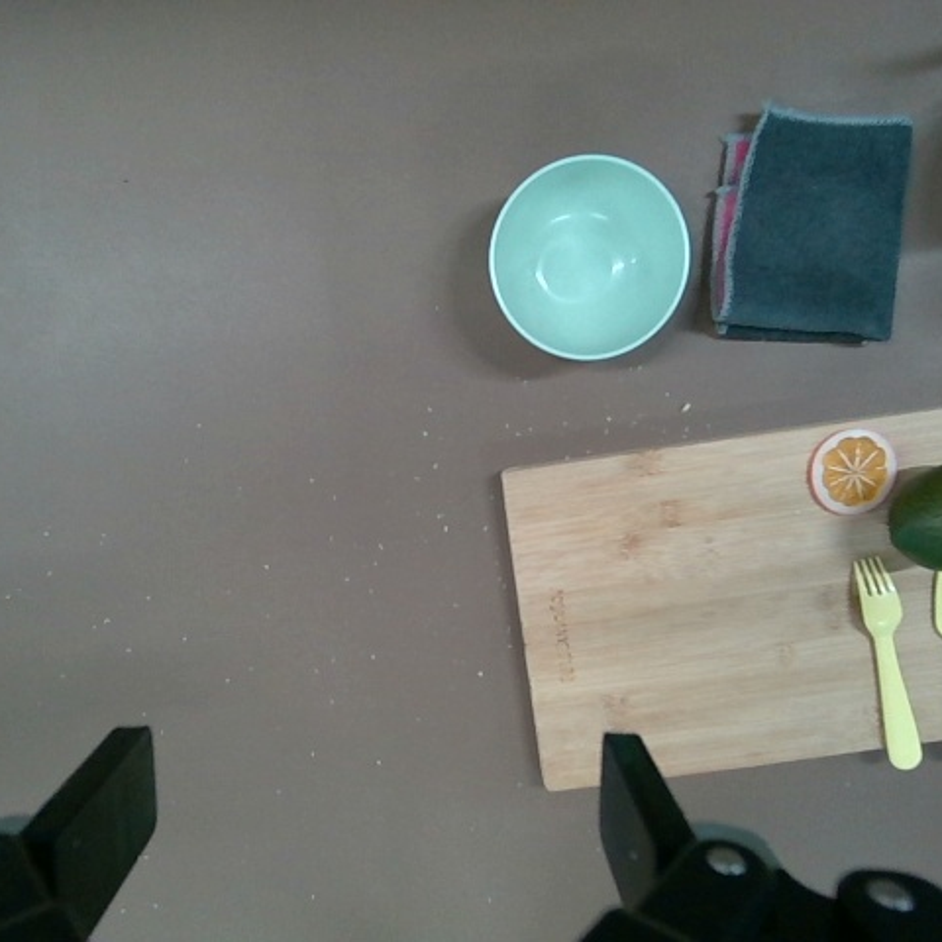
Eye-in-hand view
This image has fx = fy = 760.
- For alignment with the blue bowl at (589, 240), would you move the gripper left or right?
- right
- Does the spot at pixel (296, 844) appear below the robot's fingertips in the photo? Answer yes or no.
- yes
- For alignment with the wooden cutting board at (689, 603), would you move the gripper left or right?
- right
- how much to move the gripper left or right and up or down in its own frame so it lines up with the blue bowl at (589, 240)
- 4.5 inches right; 6.8 inches up
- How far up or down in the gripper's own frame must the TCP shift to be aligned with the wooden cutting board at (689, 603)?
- 2.8 inches down
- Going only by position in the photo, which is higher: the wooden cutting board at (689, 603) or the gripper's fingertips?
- the wooden cutting board at (689, 603)
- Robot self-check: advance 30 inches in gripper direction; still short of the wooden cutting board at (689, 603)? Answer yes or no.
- no
